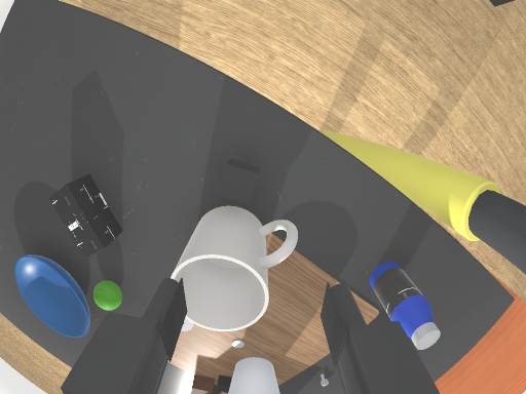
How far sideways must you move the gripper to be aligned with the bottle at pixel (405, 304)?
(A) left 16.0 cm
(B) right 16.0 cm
(B) right 16.0 cm

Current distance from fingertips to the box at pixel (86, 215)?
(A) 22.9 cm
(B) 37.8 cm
(A) 22.9 cm

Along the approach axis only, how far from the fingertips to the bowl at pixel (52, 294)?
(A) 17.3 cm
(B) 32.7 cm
(A) 17.3 cm

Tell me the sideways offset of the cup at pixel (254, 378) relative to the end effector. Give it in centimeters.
Left 0.8 cm.

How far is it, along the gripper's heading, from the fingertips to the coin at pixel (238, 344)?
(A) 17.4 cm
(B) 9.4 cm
(A) 17.4 cm

